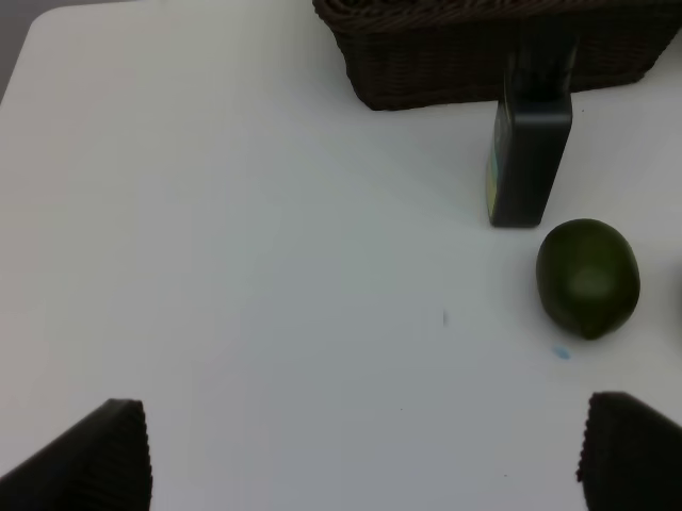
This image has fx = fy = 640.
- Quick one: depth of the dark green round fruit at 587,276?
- about 369 millimeters
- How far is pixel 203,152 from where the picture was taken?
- about 499 millimeters
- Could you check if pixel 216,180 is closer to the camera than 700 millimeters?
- yes
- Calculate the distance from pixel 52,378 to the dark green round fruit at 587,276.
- about 322 millimeters
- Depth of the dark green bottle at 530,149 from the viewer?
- about 382 millimeters
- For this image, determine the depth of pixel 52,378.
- about 394 millimeters
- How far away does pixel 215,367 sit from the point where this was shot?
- about 394 millimeters
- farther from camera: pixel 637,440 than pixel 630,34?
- no
